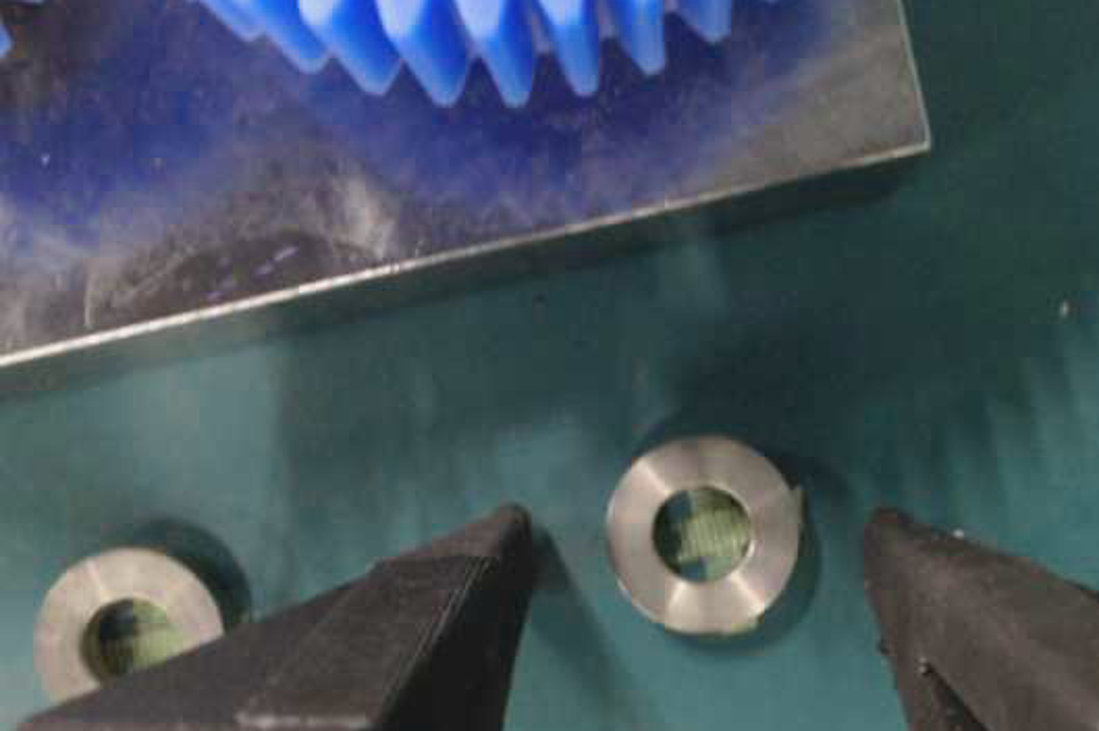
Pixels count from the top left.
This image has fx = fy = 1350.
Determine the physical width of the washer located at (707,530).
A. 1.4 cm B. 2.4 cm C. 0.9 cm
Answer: B.
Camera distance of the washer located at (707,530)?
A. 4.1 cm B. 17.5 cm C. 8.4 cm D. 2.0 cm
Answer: B.
